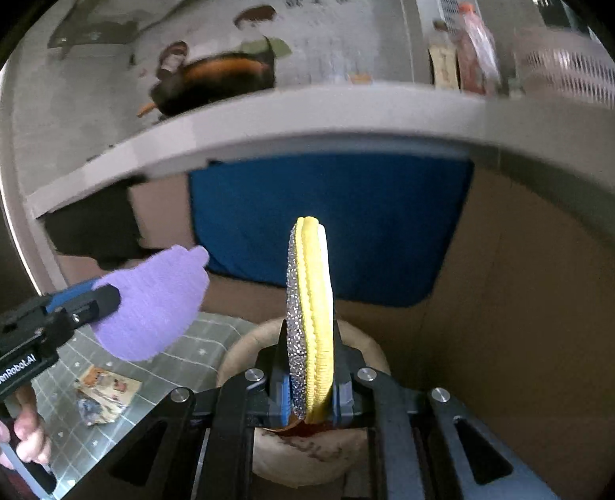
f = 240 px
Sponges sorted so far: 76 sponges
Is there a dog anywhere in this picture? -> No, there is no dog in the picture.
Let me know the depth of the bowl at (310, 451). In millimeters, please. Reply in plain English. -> Its depth is about 201 millimetres.
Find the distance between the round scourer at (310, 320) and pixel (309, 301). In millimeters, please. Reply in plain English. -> 7 millimetres
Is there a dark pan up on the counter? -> Yes, a dark pan is sitting on the counter.
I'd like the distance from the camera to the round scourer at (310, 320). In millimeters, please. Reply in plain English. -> Maybe 81 millimetres.
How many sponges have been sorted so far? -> So far, 76 sponges have been sorted.
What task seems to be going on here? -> Handling a scrubbing sponge
